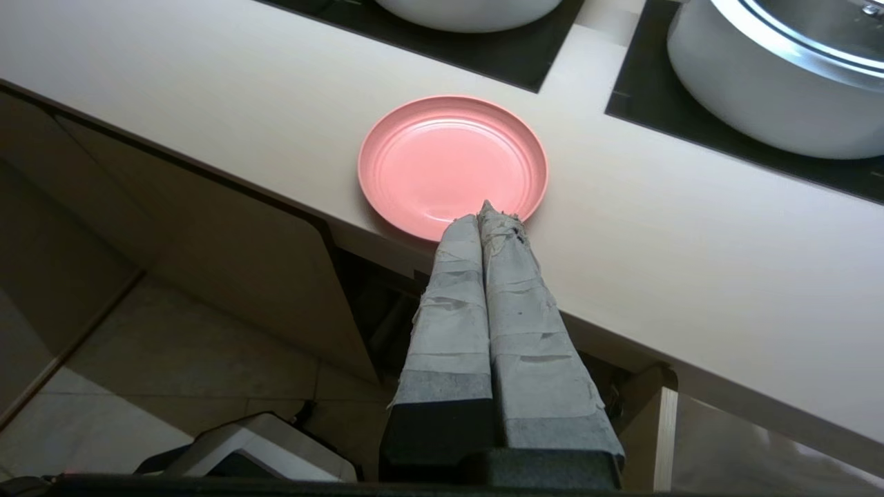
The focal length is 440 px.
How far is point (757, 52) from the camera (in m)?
0.426
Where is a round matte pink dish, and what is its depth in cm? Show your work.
Position in the image: (452, 154)
Endpoints: (361, 186), (539, 143)
Size in the image = sqrt((539 - 361)^2 + (186 - 143)^2) = 183 px
Real size ≈ 19.2 cm
Distance from the camera = focal length * real size / size in the image = 440 * 19.2 / 183 = 46.2 cm
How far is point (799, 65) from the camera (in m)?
0.408
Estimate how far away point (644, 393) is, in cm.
43.7
